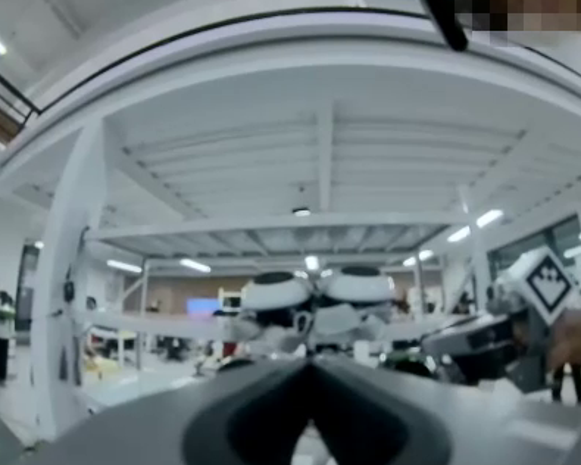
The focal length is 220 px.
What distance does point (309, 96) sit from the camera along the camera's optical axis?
3.718ft

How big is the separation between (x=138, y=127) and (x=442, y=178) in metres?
2.829

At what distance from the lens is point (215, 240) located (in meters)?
1.127

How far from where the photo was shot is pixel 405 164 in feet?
6.472

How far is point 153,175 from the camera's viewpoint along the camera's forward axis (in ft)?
7.332

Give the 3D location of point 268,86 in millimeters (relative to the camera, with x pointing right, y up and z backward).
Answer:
(-125, 782, -1076)

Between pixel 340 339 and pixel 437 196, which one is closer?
pixel 340 339

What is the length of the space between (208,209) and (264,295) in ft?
8.599

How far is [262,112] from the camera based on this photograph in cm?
154.7

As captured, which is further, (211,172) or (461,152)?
(211,172)

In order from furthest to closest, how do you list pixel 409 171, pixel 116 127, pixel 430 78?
1. pixel 409 171
2. pixel 116 127
3. pixel 430 78

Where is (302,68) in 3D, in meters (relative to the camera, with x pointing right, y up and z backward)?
(0.047, 0.816, -0.970)

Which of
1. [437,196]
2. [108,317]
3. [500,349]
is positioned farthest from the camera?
[437,196]

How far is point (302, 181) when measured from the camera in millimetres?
2425

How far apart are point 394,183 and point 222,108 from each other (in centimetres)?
190.1

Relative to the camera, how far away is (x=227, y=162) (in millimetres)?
2101

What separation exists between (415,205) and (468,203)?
2.233 metres

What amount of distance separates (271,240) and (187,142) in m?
1.335

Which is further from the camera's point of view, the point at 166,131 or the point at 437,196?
the point at 437,196

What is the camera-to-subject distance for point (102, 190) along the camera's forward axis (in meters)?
1.182

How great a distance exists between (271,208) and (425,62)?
241.9 cm

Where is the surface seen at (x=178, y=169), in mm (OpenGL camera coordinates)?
(-1170, 663, -2181)

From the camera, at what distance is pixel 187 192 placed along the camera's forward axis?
2624mm
